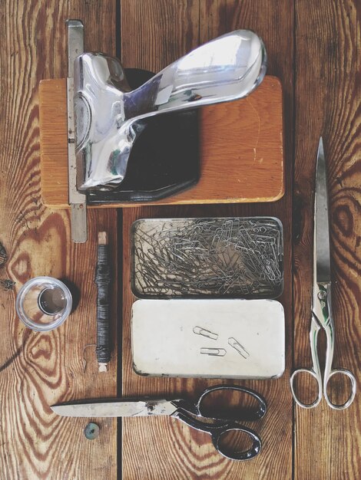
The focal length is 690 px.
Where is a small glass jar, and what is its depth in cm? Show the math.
Position in the image: (44, 304)
Endpoints: (19, 317), (67, 288)
Size in pixels = √((67 − 19)² + (317 − 288)²) = 56 px
True size ≈ 6.6 cm
Depth = focal length × true size / size in pixels = 690 × 6.6 / 56 = 81.3 cm
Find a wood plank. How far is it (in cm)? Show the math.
Position in the image: (214, 148)
Endpoints: (41, 148), (281, 150)
Size in pixels = √((281 − 41)² + (150 − 148)²) = 240 px
True size ≈ 25.2 cm
Depth = focal length × true size / size in pixels = 690 × 25.2 / 240 = 72.5 cm
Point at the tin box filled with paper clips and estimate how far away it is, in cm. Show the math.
Position in the image: (206, 257)
Endpoints: (133, 258), (282, 257)
Size in pixels = √((282 − 133)² + (258 − 257)²) = 149 px
True size ≈ 16.9 cm
Depth = focal length × true size / size in pixels = 690 × 16.9 / 149 = 78.3 cm
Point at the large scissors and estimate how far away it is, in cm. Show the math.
Position in the image: (322, 296)
Endpoints: (320, 139), (327, 404)
Size in pixels = √((327 − 320)² + (404 − 139)²) = 265 px
True size ≈ 29.1 cm
Depth = focal length × true size / size in pixels = 690 × 29.1 / 265 = 75.8 cm
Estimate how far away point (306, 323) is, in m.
0.785
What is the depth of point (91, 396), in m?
0.809
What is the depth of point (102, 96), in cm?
63.3
